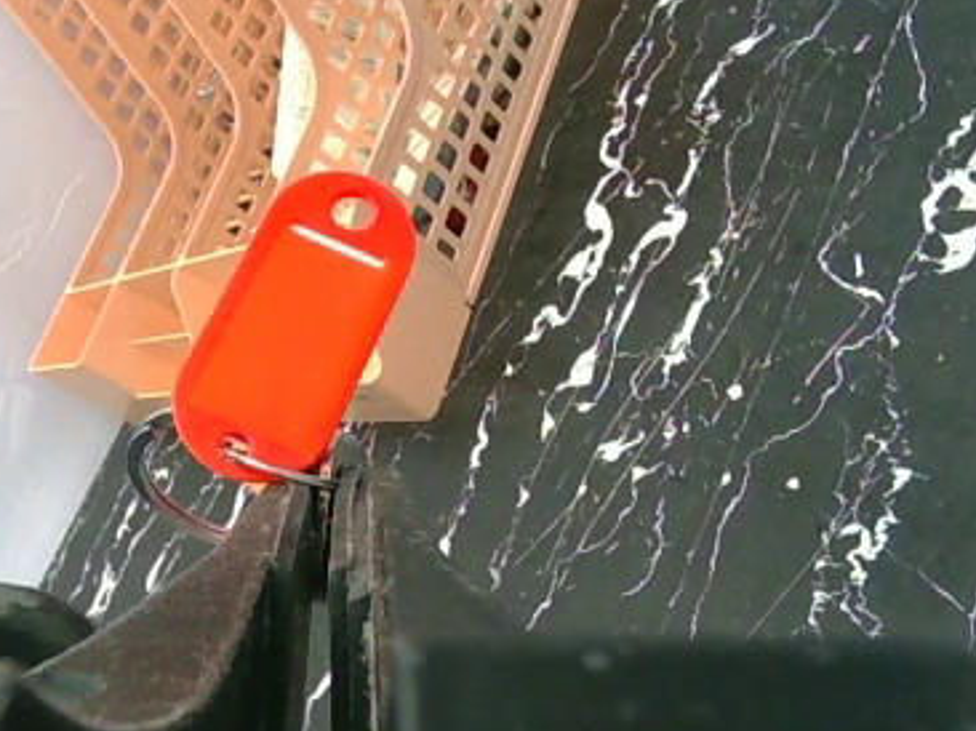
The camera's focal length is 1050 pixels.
Input: Does the red key stretch wider than 10 mm? (yes/no)
Output: yes
Input: Give the true size of the red key along its longest axis. Report lengths in millimeters. Leave out the unit.
Output: 47
Input: If I'm looking through this camera, how far away is the red key, in millimeters? Leave out the unit.
Output: 140
